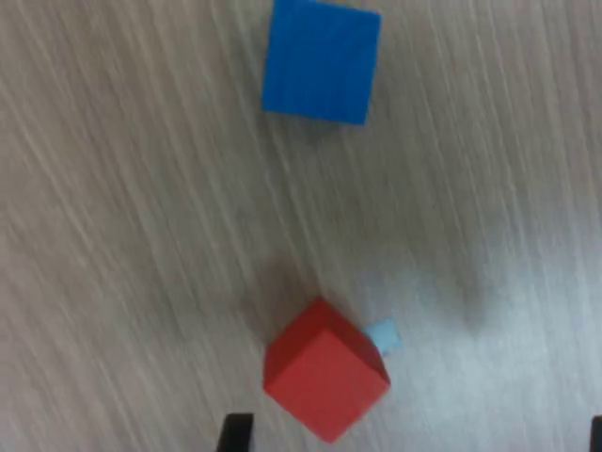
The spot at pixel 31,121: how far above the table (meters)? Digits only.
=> 0.00
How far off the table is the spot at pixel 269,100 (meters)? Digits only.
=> 0.03
